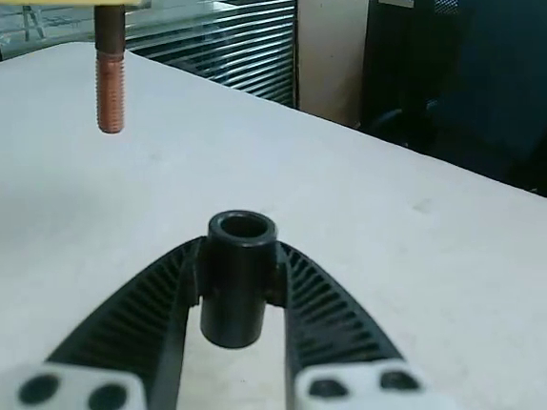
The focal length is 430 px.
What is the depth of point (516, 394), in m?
0.240
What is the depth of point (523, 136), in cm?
63.0
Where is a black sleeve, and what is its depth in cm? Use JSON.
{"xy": [239, 277], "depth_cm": 12.0}
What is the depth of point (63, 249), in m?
0.295
